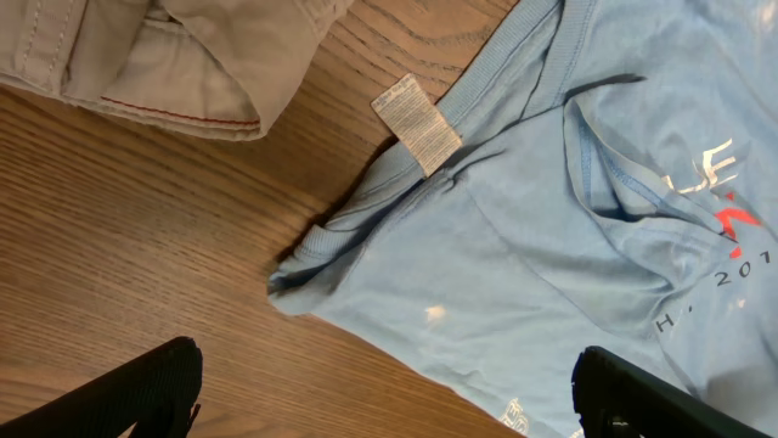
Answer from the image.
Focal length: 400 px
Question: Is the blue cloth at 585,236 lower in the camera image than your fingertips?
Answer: no

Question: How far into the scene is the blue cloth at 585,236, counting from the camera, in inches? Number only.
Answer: 9.9

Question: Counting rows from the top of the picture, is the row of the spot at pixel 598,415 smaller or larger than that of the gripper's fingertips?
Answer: larger

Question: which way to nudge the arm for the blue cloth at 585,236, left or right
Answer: right

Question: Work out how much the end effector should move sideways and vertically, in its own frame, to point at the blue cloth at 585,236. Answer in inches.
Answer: right by 5.0, then down by 1.9

